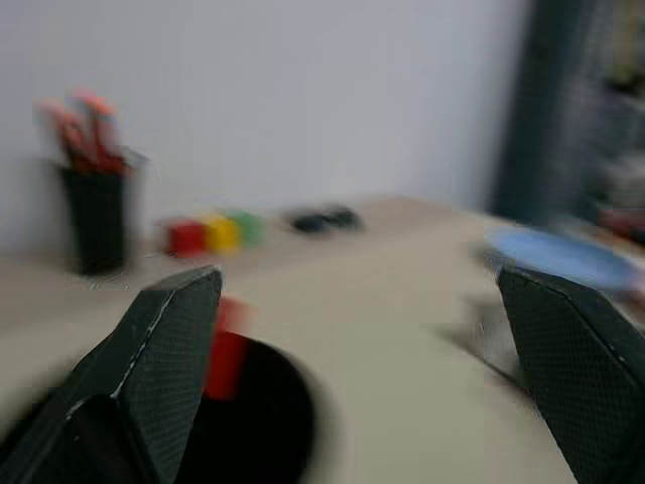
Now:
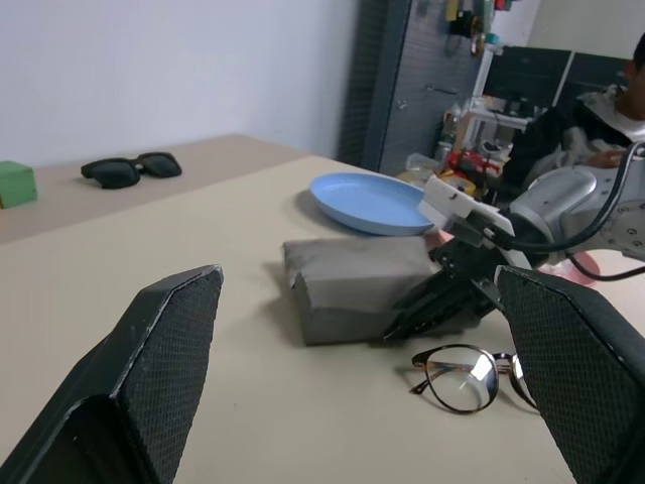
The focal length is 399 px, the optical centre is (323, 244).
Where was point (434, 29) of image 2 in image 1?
[596, 90]
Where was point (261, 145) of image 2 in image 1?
[422, 204]
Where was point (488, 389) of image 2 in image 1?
out of view
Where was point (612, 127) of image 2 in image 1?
out of view
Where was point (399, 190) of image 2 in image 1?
[581, 247]
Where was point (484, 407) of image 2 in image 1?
out of view
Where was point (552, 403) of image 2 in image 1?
on the gripper
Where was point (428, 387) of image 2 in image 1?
out of view
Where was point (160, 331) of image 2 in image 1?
on the gripper
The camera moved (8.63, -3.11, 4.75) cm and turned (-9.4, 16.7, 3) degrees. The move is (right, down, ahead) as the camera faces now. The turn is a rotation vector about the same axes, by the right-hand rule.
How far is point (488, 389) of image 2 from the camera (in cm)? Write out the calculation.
Match in image 1: out of view, so can't triangulate
Depth by eye ≈ 29.4 cm
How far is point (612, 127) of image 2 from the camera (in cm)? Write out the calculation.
Match in image 1: out of view, so can't triangulate
Depth by eye ≈ 103.9 cm
